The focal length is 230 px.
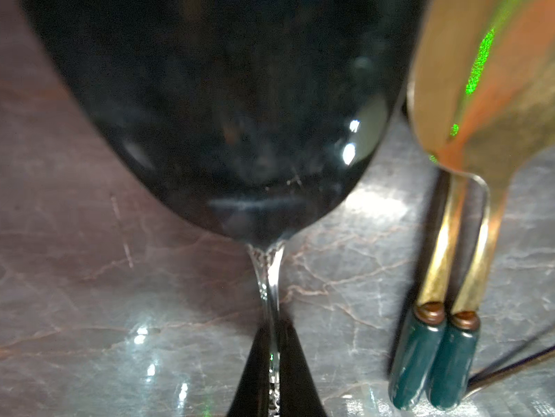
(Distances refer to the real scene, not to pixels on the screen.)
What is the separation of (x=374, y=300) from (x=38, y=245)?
4.14 inches

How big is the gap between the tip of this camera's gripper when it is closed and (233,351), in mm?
22

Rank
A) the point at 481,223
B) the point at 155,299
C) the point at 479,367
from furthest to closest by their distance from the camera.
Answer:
the point at 479,367 → the point at 155,299 → the point at 481,223

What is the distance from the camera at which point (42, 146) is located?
48 millimetres

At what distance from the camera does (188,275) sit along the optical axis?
7.3cm

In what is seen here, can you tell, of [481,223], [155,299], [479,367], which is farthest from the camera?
[479,367]

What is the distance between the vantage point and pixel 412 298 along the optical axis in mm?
86

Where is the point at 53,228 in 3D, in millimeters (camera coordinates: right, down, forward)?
(-58, 5, 60)

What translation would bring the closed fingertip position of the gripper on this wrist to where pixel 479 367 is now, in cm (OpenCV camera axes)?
(10.9, 3.0, 3.0)

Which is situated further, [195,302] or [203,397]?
[203,397]

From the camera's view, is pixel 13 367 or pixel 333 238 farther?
pixel 13 367

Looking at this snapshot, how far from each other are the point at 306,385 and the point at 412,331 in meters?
0.044

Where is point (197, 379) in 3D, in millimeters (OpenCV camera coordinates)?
(-41, 82, 119)

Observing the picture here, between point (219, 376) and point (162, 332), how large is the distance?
0.046 m

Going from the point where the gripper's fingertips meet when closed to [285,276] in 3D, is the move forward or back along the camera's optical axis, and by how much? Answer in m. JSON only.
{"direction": "back", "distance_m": 0.020}

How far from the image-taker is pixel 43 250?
2.54 inches

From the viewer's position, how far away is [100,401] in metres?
0.132

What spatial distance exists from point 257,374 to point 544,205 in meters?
0.091

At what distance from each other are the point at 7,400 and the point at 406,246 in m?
0.210

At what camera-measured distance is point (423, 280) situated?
72 millimetres

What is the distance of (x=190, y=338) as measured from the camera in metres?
0.095

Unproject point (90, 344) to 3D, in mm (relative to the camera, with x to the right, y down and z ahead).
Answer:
(-76, 52, 95)

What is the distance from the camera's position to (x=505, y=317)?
0.315ft

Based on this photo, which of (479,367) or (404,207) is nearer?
(404,207)

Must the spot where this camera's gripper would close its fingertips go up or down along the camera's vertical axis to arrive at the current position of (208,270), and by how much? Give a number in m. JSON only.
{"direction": "up", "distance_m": 0.032}

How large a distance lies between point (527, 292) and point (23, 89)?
0.154 metres

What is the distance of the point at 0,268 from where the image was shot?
68mm
